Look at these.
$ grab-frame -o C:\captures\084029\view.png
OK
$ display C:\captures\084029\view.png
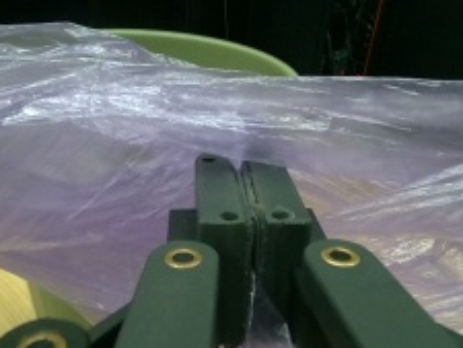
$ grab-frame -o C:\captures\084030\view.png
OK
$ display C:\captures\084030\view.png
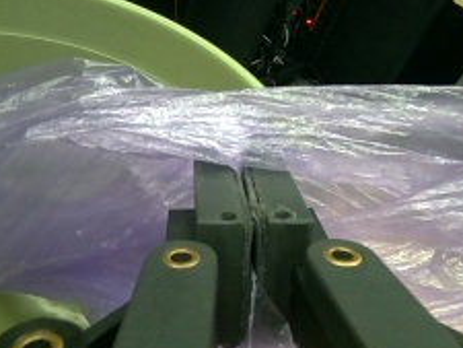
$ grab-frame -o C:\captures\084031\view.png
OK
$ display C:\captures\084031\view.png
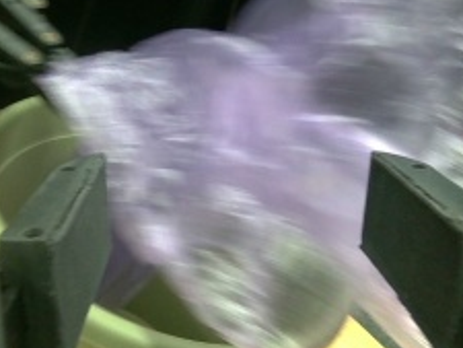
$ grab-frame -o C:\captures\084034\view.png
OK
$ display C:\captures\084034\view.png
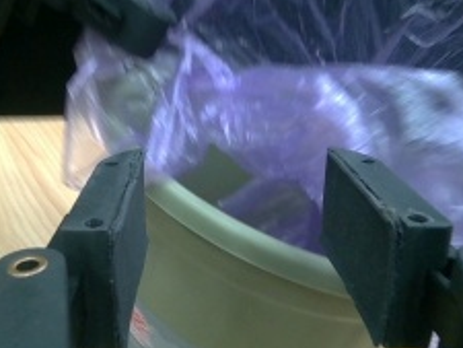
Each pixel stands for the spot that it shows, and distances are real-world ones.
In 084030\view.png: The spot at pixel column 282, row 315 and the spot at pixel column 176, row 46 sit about 170mm from each other.
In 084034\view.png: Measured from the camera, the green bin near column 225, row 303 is 190mm away.
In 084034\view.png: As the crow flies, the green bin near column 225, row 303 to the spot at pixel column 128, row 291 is 114mm.
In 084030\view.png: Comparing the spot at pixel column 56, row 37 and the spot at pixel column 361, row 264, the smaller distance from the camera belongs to the spot at pixel column 361, row 264.
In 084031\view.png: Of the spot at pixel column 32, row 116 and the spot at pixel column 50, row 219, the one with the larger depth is the spot at pixel column 32, row 116.
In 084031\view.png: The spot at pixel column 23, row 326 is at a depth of 66mm.
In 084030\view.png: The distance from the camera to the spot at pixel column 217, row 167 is 103mm.
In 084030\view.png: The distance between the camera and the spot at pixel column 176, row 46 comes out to 223mm.
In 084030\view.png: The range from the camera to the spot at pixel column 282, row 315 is 84mm.
